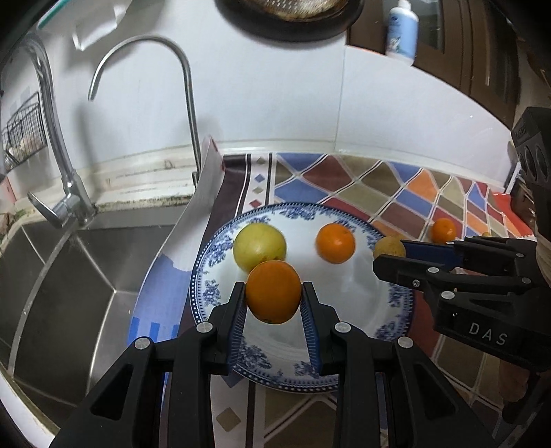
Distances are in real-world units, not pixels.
The estimated distance from the spot at (205,240) to the spot at (203,187) is 6.7 cm.
Measured point to point, the spot at (219,244) and the spot at (160,101) are 27.6 cm apart.
The spot at (311,369) is at a depth of 12.8 cm.
